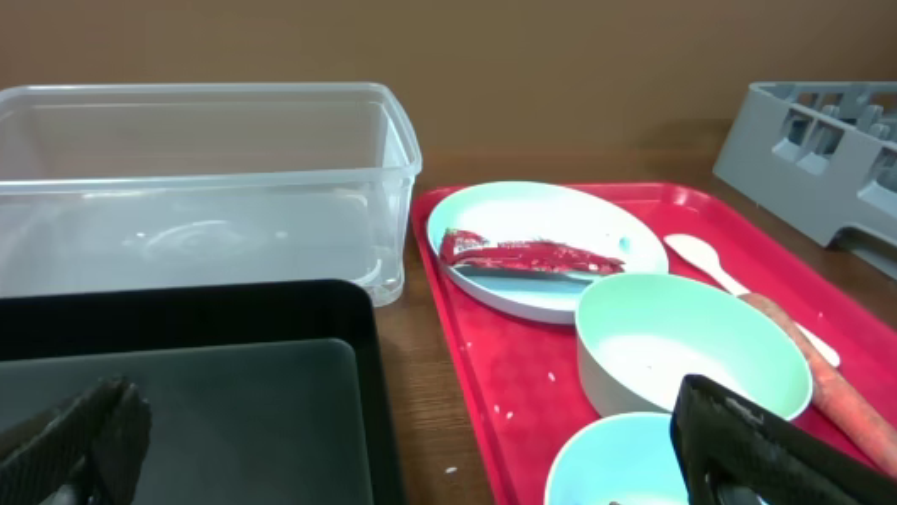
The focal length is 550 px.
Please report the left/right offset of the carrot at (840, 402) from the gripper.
Right 9 in.

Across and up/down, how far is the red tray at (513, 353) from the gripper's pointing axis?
Right 3 in, down 6 in.

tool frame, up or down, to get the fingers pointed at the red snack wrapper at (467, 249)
Down.

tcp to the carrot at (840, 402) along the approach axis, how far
6 in.

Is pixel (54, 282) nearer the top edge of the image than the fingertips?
Yes.

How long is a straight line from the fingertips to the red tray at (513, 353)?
11 in.

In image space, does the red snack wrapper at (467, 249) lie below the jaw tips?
No.

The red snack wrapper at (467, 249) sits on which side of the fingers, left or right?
Right.

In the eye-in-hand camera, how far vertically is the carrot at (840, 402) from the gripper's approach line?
Down 6 in.

